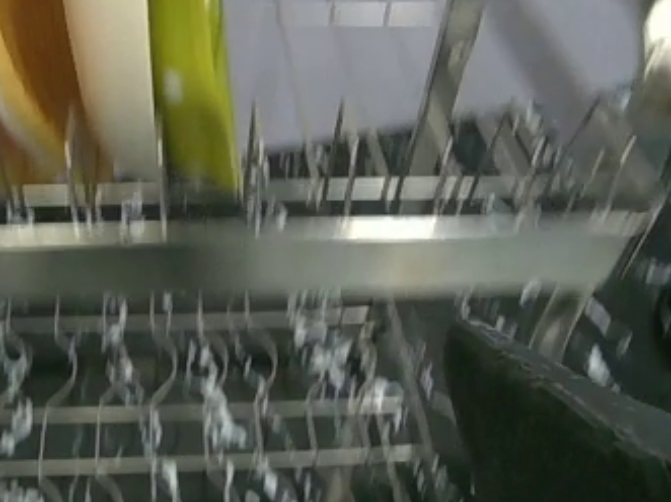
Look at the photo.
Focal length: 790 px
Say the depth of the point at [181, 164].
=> approximately 0.276 meters
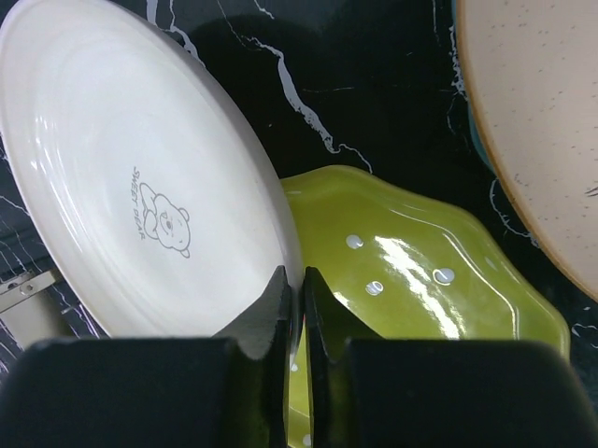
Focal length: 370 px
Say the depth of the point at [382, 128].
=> approximately 0.154 meters
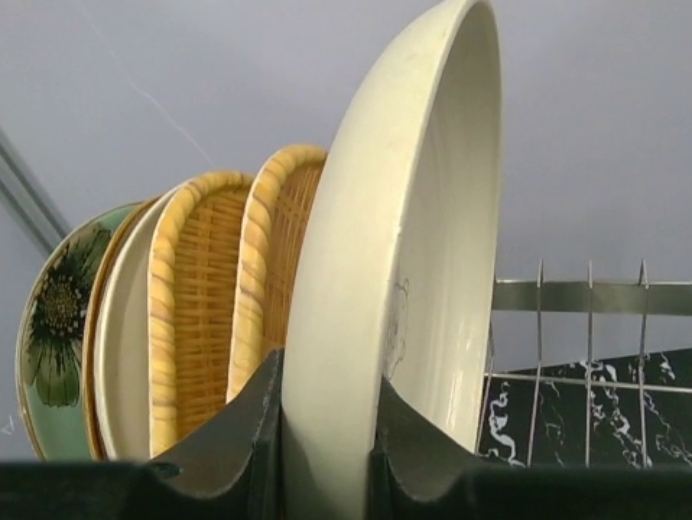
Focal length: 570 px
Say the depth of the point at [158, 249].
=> approximately 0.232 meters
